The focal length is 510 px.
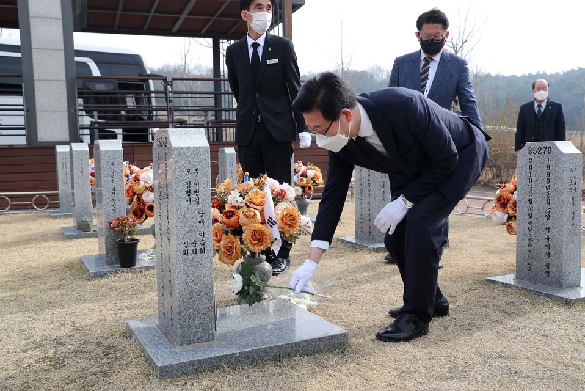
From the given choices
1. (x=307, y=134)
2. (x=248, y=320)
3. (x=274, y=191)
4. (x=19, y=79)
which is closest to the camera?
(x=248, y=320)

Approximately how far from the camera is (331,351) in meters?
2.42

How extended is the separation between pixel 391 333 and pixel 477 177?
3.02ft

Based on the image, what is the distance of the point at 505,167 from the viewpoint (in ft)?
40.7

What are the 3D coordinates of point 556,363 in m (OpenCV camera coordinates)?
(1.18, 0.75, 2.28)

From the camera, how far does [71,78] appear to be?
29.2 feet

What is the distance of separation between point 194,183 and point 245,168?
5.92 ft

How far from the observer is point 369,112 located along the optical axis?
7.71 ft

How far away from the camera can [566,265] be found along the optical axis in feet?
11.0

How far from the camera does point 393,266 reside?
4.27 metres

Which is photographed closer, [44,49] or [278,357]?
[278,357]

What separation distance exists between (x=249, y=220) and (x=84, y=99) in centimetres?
1220

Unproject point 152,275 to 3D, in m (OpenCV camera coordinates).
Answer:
(-1.10, 0.63, 4.02)

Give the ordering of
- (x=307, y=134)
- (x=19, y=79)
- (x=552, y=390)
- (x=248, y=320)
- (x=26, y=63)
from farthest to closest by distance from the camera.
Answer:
(x=19, y=79)
(x=26, y=63)
(x=307, y=134)
(x=248, y=320)
(x=552, y=390)

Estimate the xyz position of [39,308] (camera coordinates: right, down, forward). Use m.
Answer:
(-1.59, 0.71, 3.21)

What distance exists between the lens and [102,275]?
4.01m

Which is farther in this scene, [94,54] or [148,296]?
[94,54]

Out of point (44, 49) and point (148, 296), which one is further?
point (44, 49)

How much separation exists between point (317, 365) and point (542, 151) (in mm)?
2251

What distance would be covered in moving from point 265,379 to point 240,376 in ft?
0.34

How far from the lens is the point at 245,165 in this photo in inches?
157

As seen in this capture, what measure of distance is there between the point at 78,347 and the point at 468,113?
3087mm

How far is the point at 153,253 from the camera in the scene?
4571mm
